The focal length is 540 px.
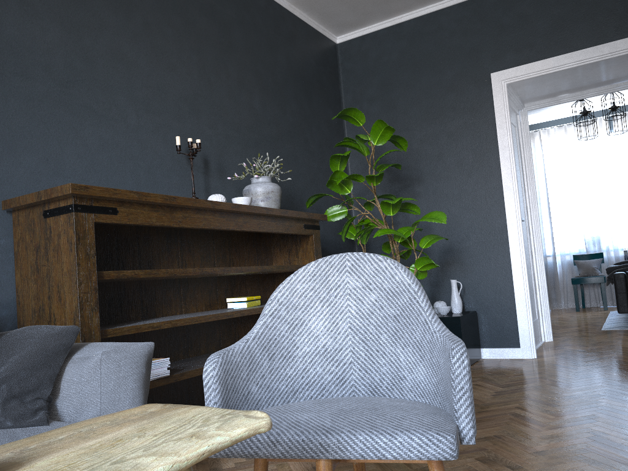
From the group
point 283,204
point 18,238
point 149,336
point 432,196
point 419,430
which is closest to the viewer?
point 419,430

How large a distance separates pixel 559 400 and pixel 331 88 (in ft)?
10.7

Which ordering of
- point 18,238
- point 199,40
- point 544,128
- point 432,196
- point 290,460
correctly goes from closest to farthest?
point 290,460 < point 18,238 < point 199,40 < point 432,196 < point 544,128

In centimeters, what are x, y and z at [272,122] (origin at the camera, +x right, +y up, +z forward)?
(-31, 90, 405)

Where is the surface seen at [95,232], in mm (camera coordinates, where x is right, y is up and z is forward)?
(-1033, 57, 2570)

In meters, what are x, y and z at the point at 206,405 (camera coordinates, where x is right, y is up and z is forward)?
(-0.27, -0.40, 1.34)

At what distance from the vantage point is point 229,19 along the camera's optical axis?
373 centimetres

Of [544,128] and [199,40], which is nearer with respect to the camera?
[199,40]

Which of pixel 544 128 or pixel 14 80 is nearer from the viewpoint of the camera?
pixel 14 80

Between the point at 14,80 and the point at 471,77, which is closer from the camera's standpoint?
the point at 14,80

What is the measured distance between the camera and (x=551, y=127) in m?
8.38

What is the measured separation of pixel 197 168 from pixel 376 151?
2096 millimetres

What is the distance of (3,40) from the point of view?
2.33 metres

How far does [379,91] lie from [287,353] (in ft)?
12.6

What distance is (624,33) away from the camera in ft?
12.9

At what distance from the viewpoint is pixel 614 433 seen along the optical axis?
2.26 metres

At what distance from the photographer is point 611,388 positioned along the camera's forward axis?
3.03 metres

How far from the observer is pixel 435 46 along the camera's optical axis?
15.3 feet

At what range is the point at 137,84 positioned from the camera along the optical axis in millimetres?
2951

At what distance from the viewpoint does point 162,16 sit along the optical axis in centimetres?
318

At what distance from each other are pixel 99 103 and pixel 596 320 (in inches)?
233

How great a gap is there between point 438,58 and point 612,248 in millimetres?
4919

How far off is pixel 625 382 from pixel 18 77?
3.54 metres
